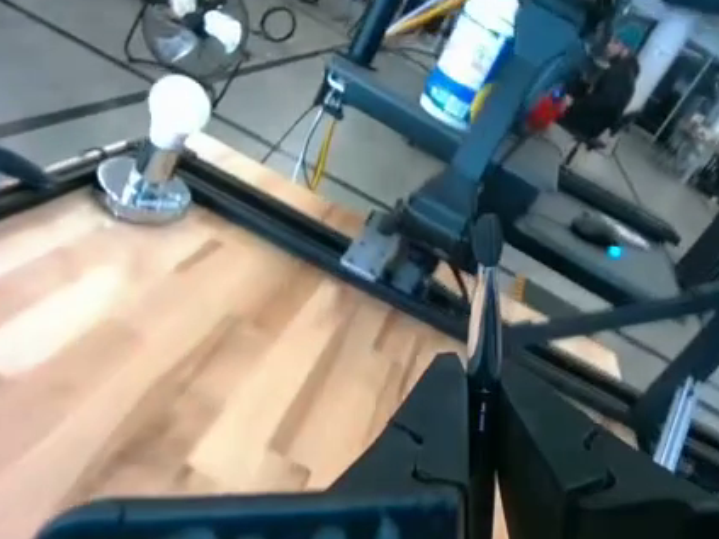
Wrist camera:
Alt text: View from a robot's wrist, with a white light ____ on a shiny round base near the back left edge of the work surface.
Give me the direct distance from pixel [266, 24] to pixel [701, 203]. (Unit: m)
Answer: about 4.12 meters
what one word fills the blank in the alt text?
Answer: bulb
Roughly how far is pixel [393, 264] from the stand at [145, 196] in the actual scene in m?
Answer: about 0.29 meters
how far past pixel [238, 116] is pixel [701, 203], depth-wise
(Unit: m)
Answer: about 1.53 meters
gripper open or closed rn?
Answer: looks closed
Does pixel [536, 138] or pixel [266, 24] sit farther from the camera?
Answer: pixel [266, 24]
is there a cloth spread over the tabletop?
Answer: no, it's bare wood
